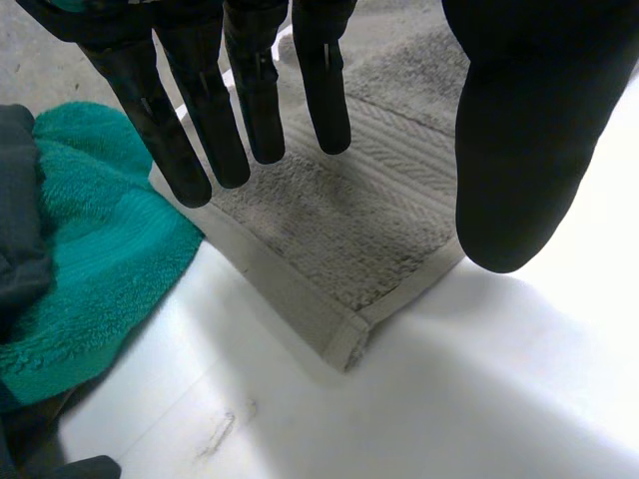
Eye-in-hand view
| less depth (the point at [248, 430] vs the point at [33, 319]) | point at [248, 430] |
| est. distance the point at [67, 325] to the point at [48, 357] (cm) | 1.4 |
| the point at [36, 111] depth beyond the point at [232, 303] (cm) | 34.8 |
| the point at [48, 357] depth estimate (cm) | 16.3 |
| the point at [67, 325] depth (cm) | 17.1 |
| depth reading for the point at [111, 450] (cm) | 15.1 |
